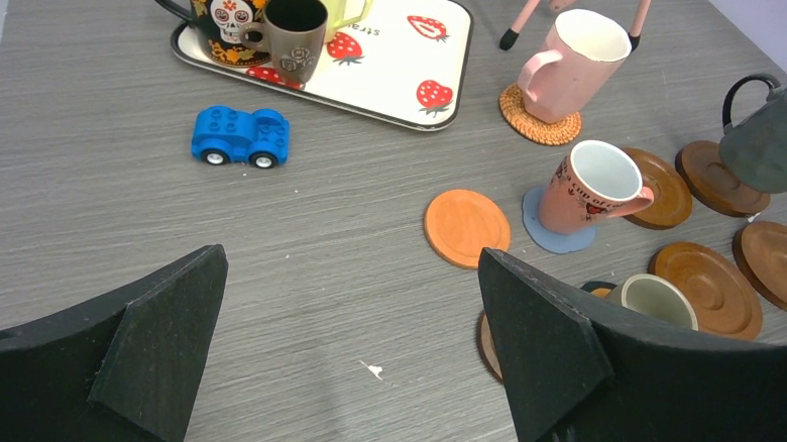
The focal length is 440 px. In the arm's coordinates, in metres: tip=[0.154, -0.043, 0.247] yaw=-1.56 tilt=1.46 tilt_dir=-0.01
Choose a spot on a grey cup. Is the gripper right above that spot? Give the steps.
Grey cup: at (304, 20)
Going straight down, the gripper lands at: (313, 387)
Gap right in the image ≈ -0.034 m
Gap up in the image ≈ 0.369 m
Image right, in the arm's axes = (cos(yaw), sin(yaw)) = (cos(-1.56), sin(-1.56)) = (0.011, -1.000)
Image up, in the arm's axes = (-sin(yaw), cos(yaw)) = (1.000, 0.011)
Move = gap right × image right + gap up × image up = -0.034 × (0.011, -1.000) + 0.369 × (1.000, 0.011) = (0.369, 0.038) m
Target = tip + move = (0.154, -0.043) + (0.369, 0.038) = (0.523, -0.005) m
Distance to move = √(0.369² + 0.038²) = 0.371 m
Lined up (within 0.02 m)? 0.371 ≥ 0.02, so no
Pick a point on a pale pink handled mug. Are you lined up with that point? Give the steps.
Pale pink handled mug: at (609, 185)
Going straight down, the gripper lands at: (313, 387)
Gap right in the image ≈ 0.271 m
Gap up in the image ≈ 0.174 m
Image right, in the arm's axes = (cos(yaw), sin(yaw)) = (cos(-1.56), sin(-1.56)) = (0.011, -1.000)
Image up, in the arm's axes = (-sin(yaw), cos(yaw)) = (1.000, 0.011)
Move = gap right × image right + gap up × image up = 0.271 × (0.011, -1.000) + 0.174 × (1.000, 0.011) = (0.177, -0.269) m
Target = tip + move = (0.154, -0.043) + (0.177, -0.269) = (0.331, -0.312) m
Distance to move = √(0.177² + (-0.269)²) = 0.322 m
Lined up (within 0.02 m)? 0.322 ≥ 0.02, so no
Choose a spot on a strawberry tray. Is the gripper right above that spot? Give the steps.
Strawberry tray: at (389, 71)
Going straight down, the gripper lands at: (313, 387)
Gap right in the image ≈ 0.076 m
Gap up in the image ≈ 0.377 m
Image right, in the arm's axes = (cos(yaw), sin(yaw)) = (cos(-1.56), sin(-1.56)) = (0.011, -1.000)
Image up, in the arm's axes = (-sin(yaw), cos(yaw)) = (1.000, 0.011)
Move = gap right × image right + gap up × image up = 0.076 × (0.011, -1.000) + 0.377 × (1.000, 0.011) = (0.378, -0.072) m
Target = tip + move = (0.154, -0.043) + (0.378, -0.072) = (0.532, -0.115) m
Distance to move = √(0.378² + (-0.072)²) = 0.385 m
Lined up (within 0.02 m)? 0.385 ≥ 0.02, so no
